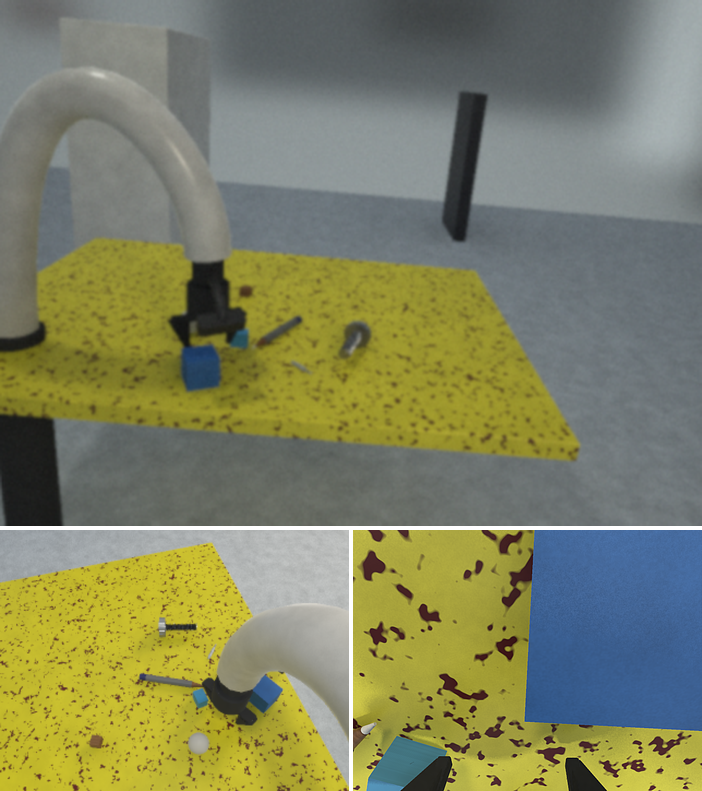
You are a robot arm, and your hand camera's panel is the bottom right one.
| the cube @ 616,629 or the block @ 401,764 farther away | The block. |
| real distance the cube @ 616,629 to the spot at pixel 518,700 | 7.7 centimetres. |
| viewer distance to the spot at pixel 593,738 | 12.8 centimetres. |
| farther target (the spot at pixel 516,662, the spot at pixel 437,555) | The spot at pixel 516,662. |
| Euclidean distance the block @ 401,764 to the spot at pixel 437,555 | 10.5 centimetres. |
